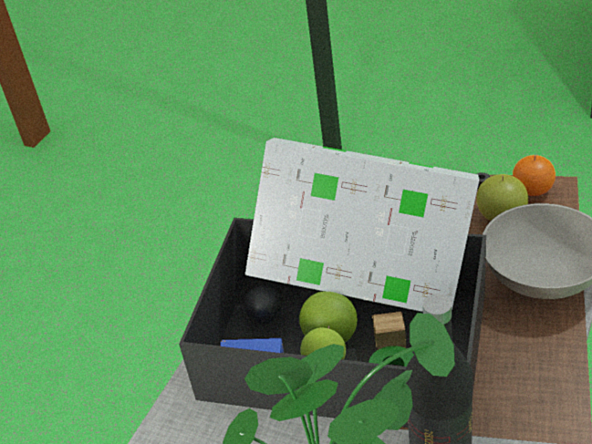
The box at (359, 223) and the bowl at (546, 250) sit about 1 ft from each other.
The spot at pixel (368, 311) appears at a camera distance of 4 ft.
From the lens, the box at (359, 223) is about 4 ft away.
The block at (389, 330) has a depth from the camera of 4 ft.
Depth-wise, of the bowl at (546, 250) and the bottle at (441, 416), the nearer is the bottle.
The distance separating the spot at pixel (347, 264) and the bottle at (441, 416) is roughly 1 ft.
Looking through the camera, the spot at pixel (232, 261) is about 5 ft away.
